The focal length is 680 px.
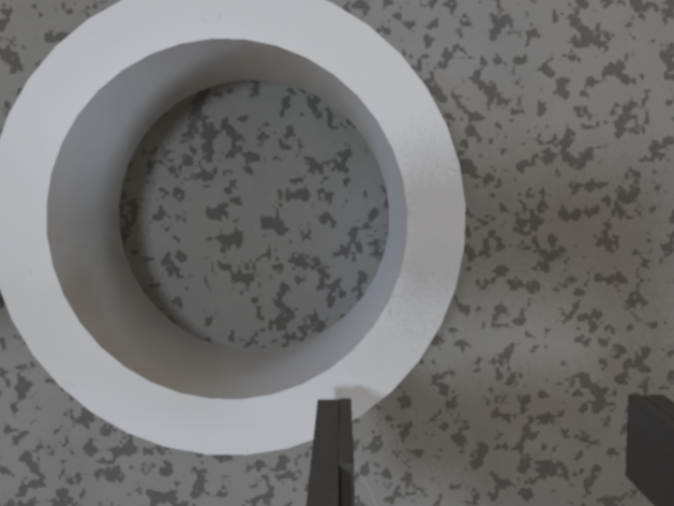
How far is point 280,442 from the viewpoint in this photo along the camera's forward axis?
14.6 centimetres

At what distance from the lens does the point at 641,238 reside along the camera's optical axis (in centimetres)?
19.1

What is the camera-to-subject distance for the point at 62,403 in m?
0.194

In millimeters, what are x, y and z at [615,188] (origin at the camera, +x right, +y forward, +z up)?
(79, 190, 18)

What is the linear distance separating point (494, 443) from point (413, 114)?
0.343 ft

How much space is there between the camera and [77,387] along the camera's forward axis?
145 millimetres

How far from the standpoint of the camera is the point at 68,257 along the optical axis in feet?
0.497

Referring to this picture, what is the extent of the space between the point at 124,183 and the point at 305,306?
0.201ft

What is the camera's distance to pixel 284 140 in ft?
0.619

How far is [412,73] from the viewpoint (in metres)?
0.140

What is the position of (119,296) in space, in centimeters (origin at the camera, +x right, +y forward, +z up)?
(-5.5, 17.3, -1.1)

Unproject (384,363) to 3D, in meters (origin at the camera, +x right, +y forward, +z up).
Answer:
(0.010, 0.145, -0.024)

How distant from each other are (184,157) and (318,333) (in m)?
0.062

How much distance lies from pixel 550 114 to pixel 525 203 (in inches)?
1.01

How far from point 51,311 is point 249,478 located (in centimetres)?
8.2

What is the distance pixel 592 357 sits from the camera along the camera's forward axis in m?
0.194

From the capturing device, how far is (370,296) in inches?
6.98

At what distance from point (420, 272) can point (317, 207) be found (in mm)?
55
